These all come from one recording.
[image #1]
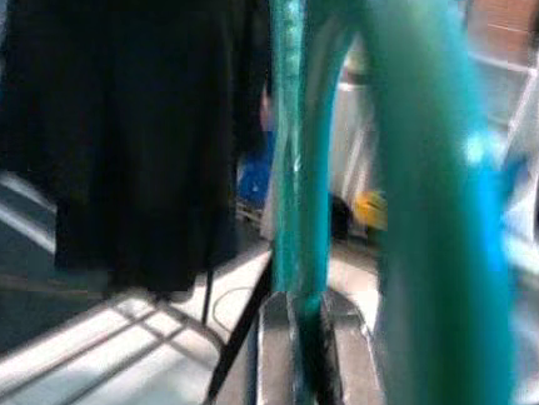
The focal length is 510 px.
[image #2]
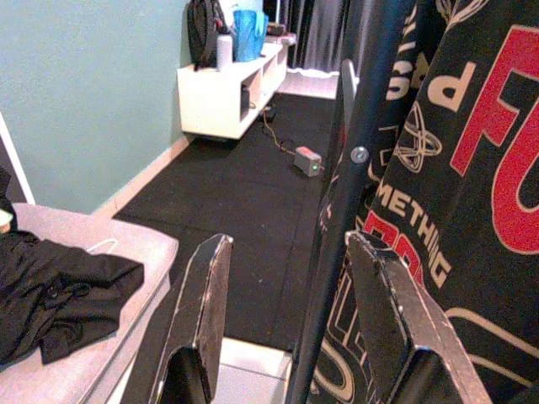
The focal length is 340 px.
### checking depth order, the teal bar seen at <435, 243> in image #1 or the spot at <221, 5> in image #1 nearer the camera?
the teal bar seen at <435, 243> in image #1

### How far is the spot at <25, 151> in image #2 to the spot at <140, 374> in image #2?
1046 mm

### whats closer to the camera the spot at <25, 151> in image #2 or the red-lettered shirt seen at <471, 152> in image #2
the red-lettered shirt seen at <471, 152> in image #2

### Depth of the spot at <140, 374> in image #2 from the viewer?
63 mm

